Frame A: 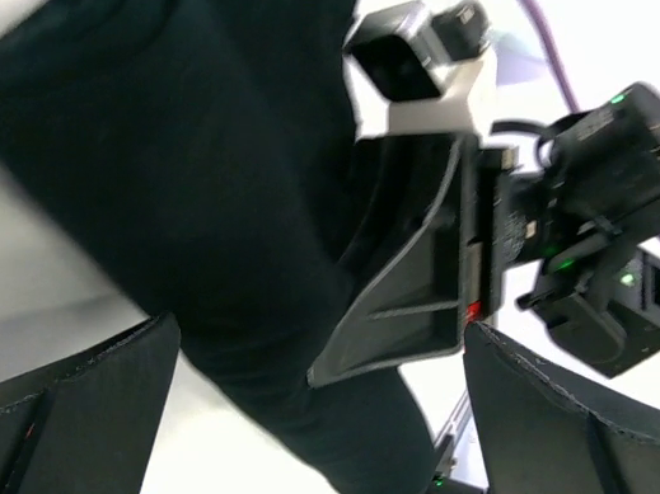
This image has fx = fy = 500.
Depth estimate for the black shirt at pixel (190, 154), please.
5.5 inches.

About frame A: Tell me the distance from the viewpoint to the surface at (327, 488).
13.7 inches.

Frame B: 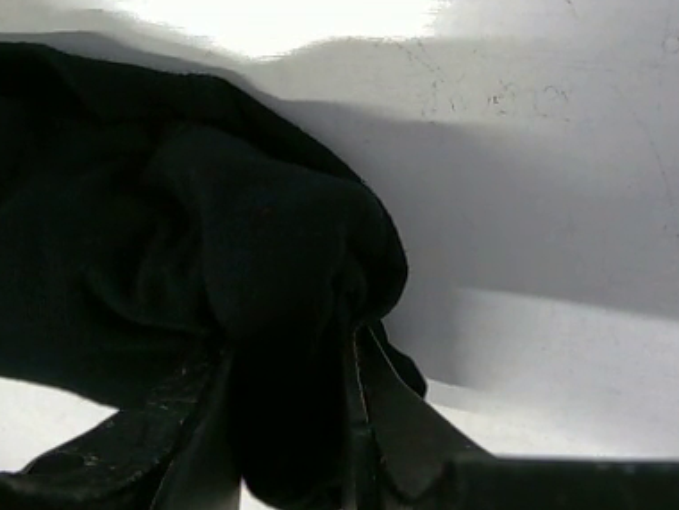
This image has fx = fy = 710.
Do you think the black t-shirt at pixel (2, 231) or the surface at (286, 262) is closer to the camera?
The surface at (286, 262).

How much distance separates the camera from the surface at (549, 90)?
4.8 inches.

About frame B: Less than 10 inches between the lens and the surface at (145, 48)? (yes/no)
Yes.

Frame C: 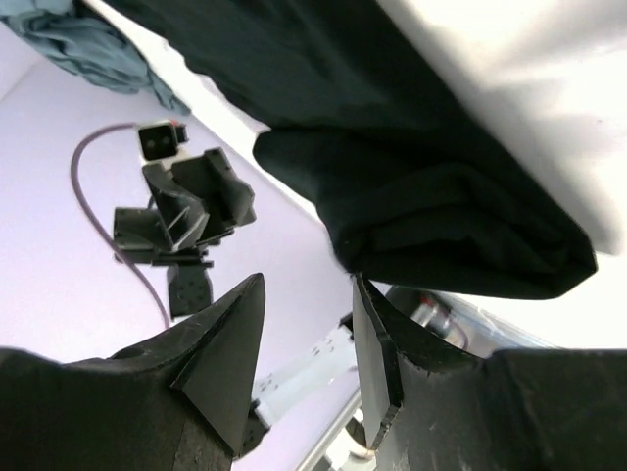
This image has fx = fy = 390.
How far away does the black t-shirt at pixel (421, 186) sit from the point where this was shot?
6.7 inches.

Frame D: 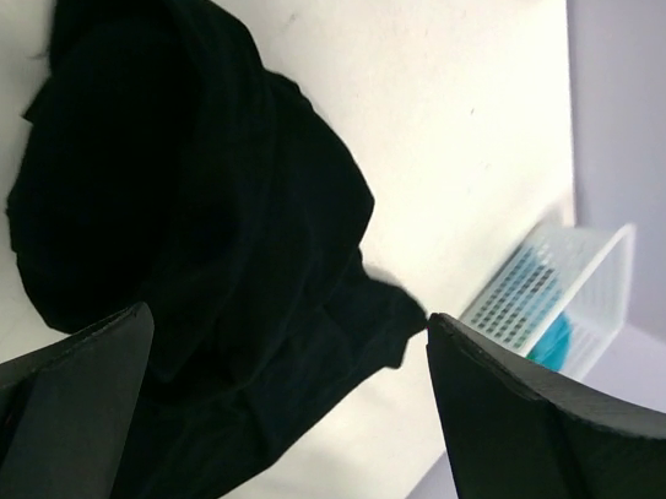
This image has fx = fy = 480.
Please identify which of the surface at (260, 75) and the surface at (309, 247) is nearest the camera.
The surface at (260, 75).

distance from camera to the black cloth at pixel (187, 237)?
8.8 inches.

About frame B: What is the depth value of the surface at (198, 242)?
4.7 inches.

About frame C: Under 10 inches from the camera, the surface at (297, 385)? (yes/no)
No.

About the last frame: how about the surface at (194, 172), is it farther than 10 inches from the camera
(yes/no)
No.

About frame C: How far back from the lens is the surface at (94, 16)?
20.9 inches.

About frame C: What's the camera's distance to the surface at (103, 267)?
32.2 inches.

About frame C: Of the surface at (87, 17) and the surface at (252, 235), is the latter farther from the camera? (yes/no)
Yes.

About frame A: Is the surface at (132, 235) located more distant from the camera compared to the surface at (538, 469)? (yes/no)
Yes.

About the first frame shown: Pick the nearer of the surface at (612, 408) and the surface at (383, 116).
The surface at (612, 408).

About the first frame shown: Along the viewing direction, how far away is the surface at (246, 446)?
9.9 inches.

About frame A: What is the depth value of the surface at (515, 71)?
28.0 inches.

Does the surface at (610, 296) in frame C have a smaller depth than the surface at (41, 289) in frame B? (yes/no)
No.

